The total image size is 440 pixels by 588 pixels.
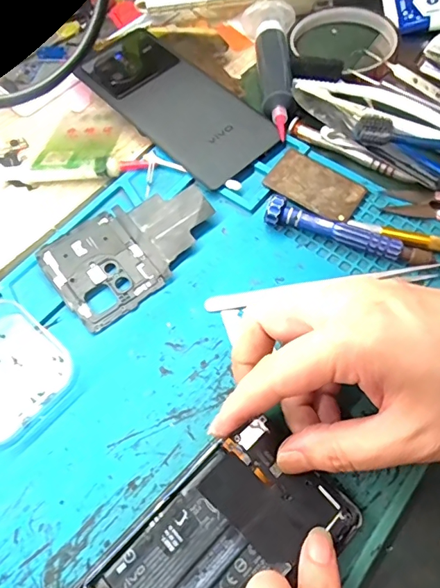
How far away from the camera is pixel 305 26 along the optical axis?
0.386m

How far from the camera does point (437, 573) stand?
0.668 ft

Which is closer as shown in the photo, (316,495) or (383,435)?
(383,435)

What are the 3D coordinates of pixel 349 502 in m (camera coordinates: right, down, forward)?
(0.060, 0.096, 0.210)

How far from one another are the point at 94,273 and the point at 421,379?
18.9 cm

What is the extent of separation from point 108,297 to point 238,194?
109 mm

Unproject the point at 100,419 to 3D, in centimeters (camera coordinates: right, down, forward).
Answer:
(-6.3, 6.6, 24.0)

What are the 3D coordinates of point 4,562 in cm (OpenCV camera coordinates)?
(-9.9, 12.4, 21.0)

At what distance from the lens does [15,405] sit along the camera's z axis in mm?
242

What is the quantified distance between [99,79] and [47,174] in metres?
0.091

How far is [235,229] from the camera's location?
0.293m

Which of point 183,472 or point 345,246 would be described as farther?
point 345,246

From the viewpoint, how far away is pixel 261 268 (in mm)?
279

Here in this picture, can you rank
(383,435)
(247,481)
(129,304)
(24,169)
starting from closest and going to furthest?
(383,435), (247,481), (129,304), (24,169)

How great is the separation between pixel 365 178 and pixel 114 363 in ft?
0.663

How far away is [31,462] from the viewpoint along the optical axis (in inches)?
9.09

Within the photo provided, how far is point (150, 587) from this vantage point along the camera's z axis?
0.198m

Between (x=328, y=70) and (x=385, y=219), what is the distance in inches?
4.90

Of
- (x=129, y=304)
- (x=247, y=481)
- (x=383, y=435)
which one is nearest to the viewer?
(x=383, y=435)

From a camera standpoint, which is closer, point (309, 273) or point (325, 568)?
point (325, 568)

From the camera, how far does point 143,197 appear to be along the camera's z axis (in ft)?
0.996

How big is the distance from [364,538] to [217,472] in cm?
7.5

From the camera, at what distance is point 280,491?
20.6cm
